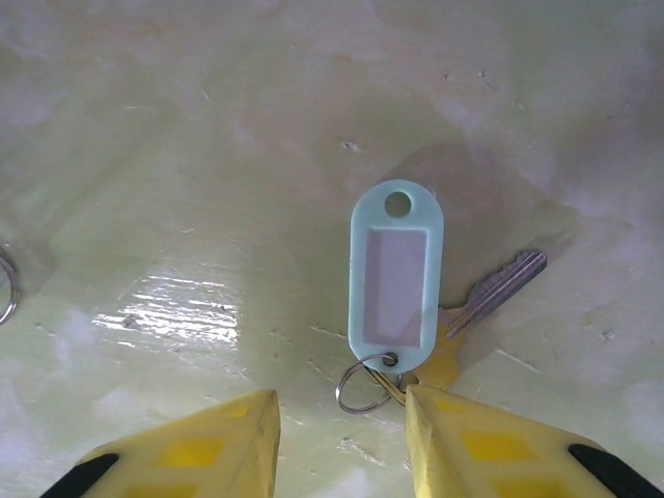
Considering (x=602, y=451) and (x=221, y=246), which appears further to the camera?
(x=221, y=246)

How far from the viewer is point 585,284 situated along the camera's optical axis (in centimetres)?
10.1

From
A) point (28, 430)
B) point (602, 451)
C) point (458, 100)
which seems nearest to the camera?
point (602, 451)

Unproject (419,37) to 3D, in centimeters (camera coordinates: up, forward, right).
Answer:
(4.8, 9.0, 1.9)

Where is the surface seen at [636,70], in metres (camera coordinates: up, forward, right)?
(0.040, 0.090, 0.068)

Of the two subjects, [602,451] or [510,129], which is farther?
[510,129]

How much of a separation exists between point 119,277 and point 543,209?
0.108 meters

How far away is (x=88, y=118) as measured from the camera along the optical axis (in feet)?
0.316

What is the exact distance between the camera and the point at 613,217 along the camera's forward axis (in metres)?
0.097

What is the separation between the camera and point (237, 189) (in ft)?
0.324

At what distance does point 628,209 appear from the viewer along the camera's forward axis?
0.097 metres

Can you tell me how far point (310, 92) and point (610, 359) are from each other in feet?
0.337

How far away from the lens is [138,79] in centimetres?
9.4

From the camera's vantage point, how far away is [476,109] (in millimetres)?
93

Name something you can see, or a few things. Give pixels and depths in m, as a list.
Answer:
- pale green oval plastic tag [396, 272]: 0.101 m
- silver key [506, 283]: 0.101 m

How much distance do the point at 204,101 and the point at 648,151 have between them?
0.105m

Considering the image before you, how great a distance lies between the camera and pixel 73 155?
0.098 meters
